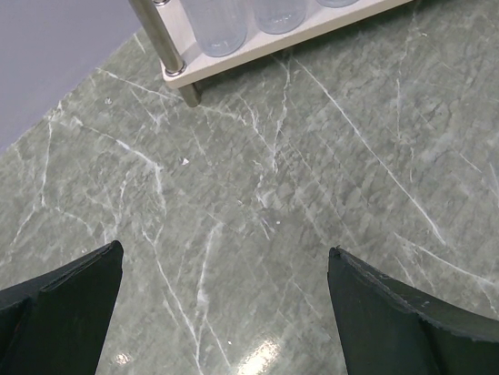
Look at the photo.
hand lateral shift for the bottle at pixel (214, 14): Left: 2.7 cm
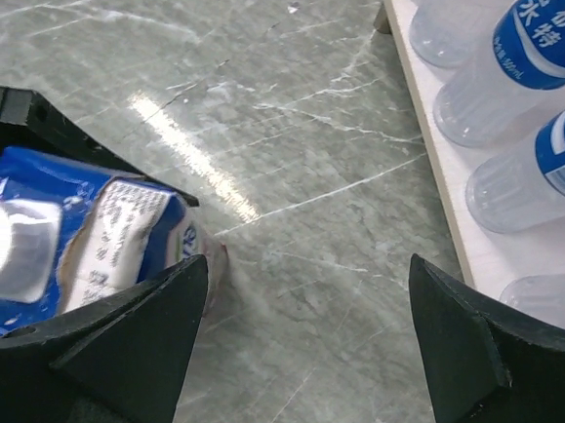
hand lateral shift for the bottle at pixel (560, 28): Right: 13.7 cm
